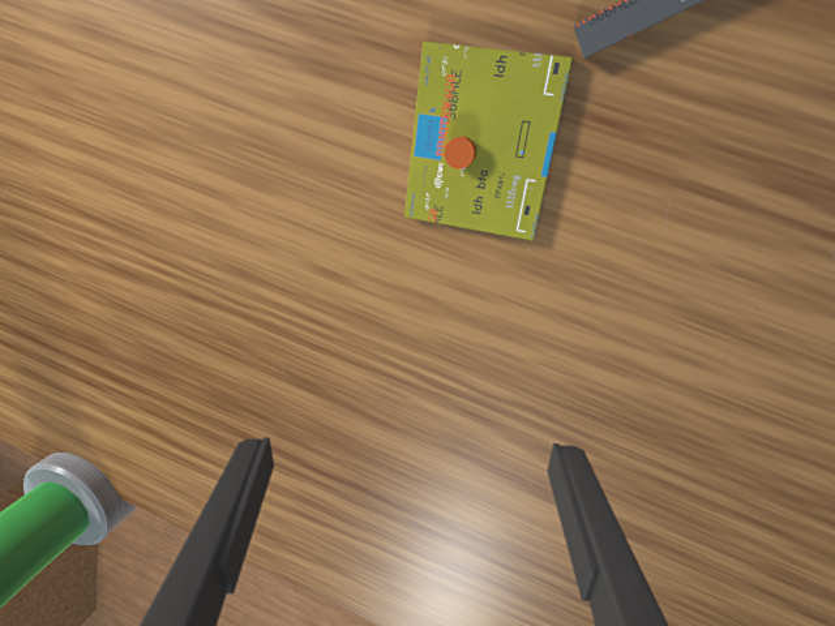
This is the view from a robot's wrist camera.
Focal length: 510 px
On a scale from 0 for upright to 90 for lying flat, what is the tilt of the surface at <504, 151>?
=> 90°.
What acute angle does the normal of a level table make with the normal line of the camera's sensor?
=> 27°.
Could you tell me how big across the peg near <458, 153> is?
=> 15 mm.
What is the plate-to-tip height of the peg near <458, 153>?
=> 8 mm.
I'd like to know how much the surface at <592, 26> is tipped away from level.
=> 0°.
